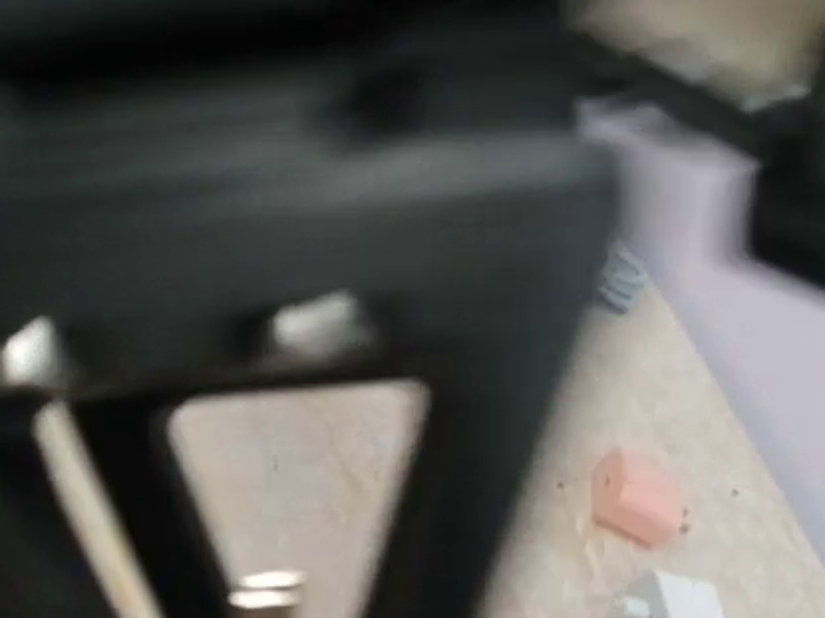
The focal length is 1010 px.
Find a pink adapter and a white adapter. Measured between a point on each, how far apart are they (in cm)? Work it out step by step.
Pink adapter: at (637, 497), depth ≈ 52.6 cm
White adapter: at (680, 615), depth ≈ 48.7 cm
Gap across the image ≈ 5.8 cm
Depth gap = 52.6 - 48.7 = 3.9 cm
Distance = √(gap across the image² + depth gap²) = √(5.8² + 3.9²) = 7.0 cm
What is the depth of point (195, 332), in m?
0.07
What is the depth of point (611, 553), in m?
0.53
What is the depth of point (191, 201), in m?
0.06
